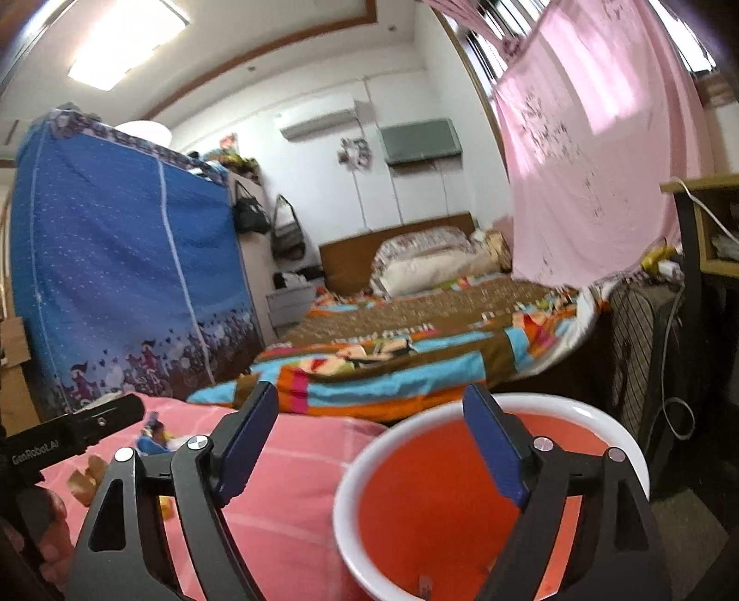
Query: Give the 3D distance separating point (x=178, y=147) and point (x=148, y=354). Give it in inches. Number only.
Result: 125.1
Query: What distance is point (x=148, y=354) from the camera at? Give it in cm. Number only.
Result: 89.2
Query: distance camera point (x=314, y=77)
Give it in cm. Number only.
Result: 232.5
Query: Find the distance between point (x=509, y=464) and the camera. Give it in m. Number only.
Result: 0.072
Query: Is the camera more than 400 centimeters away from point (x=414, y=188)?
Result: no
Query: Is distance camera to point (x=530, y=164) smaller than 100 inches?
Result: yes
